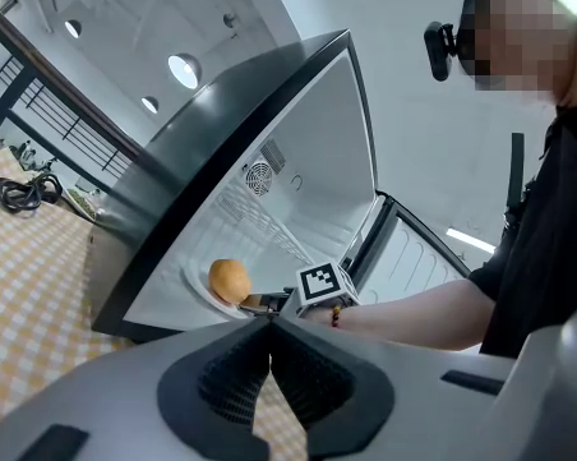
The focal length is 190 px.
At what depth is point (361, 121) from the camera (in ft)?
1.01

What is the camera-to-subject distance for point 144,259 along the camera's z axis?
0.13 meters

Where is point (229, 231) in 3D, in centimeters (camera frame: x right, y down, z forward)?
(-14.2, 0.4, 44.7)

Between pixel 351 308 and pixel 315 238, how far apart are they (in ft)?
0.87

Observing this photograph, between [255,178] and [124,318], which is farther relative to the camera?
[255,178]

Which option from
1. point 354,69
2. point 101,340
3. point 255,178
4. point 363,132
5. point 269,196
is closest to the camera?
point 101,340

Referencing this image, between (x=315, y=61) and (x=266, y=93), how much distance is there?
0.268 feet

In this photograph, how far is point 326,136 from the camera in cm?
38.0

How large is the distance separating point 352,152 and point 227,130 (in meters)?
0.32

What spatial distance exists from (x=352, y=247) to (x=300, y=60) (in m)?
0.40

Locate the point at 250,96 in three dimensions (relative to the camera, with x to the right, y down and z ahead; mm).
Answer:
(-37, -140, 172)

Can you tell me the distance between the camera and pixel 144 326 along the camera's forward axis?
0.495ft

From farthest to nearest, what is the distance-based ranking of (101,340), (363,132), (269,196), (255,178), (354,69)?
(269,196) > (255,178) > (363,132) > (354,69) > (101,340)

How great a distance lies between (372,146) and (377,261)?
26.5 cm

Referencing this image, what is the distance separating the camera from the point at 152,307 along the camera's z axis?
0.582 feet

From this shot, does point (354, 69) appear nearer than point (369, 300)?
Yes

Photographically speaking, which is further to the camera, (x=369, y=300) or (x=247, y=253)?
(x=247, y=253)

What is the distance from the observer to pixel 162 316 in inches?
7.17

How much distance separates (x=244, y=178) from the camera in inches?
15.98

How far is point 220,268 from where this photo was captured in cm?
32.2

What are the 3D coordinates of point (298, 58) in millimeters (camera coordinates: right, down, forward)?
(16, -203, 181)

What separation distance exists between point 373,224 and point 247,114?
0.42 m

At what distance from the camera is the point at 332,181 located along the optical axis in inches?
20.26
